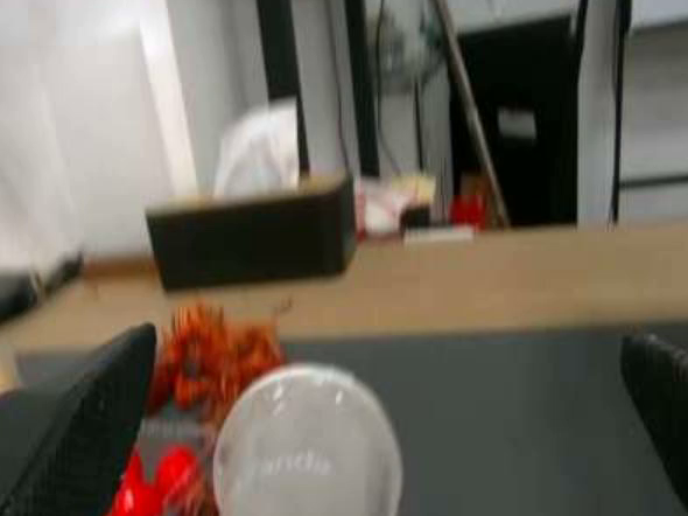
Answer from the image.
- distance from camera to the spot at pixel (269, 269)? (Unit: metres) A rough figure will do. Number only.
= 0.65
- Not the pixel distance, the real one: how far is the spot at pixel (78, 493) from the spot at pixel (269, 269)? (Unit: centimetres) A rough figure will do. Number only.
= 56
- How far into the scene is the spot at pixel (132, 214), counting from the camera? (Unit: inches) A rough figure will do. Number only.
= 30
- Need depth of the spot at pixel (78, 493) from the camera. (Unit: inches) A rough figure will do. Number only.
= 4
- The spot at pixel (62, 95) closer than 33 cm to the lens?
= no
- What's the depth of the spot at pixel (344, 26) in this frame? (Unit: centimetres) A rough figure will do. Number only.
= 125
